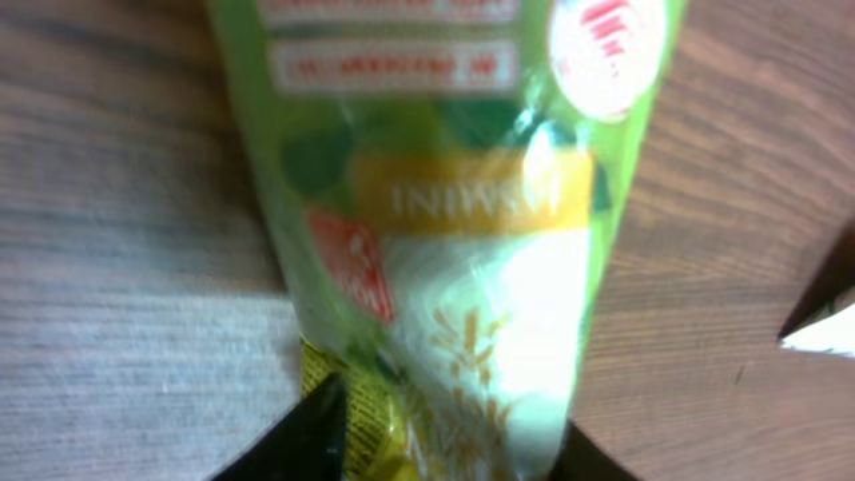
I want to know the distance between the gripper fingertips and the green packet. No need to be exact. 0.06 m away.
